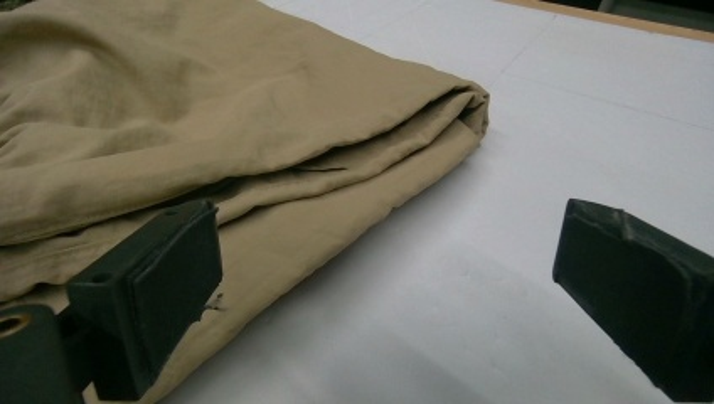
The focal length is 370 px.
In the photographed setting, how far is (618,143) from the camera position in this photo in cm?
21.6

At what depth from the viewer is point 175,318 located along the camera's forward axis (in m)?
0.071

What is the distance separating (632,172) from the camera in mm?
198

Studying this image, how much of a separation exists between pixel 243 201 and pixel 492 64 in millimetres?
226

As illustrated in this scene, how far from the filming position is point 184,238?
7.4 centimetres

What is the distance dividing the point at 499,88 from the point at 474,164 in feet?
0.295

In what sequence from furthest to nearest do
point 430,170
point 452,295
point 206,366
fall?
1. point 430,170
2. point 452,295
3. point 206,366

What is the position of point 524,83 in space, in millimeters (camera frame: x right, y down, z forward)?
(122, -86, 264)

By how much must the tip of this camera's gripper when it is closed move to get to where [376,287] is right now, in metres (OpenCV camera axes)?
(-0.001, 0.028, 0.037)

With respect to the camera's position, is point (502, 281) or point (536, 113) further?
point (536, 113)

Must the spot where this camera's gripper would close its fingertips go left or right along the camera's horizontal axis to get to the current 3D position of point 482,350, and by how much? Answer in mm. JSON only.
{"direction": "right", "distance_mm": 37}

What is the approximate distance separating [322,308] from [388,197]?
0.184 feet

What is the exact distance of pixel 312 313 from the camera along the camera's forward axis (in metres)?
0.141

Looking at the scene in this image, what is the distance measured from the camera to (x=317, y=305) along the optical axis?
0.470ft

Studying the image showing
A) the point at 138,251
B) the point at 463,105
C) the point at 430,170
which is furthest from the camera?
the point at 463,105

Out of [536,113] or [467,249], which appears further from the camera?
[536,113]

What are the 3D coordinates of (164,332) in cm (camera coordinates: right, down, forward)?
(-3.6, 2.4, 6.8)

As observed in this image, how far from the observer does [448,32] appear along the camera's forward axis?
328 mm

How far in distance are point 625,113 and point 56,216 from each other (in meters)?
0.317

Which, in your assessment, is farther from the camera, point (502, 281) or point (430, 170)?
point (430, 170)

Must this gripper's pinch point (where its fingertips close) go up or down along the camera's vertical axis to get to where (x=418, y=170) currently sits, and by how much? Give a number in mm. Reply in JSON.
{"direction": "up", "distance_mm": 21}

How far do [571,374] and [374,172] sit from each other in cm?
11.1

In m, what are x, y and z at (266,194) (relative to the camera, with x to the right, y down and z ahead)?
(-0.040, -0.003, 0.164)

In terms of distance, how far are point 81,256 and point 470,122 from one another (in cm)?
19.5

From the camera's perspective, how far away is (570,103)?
0.247 m

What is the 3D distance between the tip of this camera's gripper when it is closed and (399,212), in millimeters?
67

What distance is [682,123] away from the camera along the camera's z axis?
230 millimetres
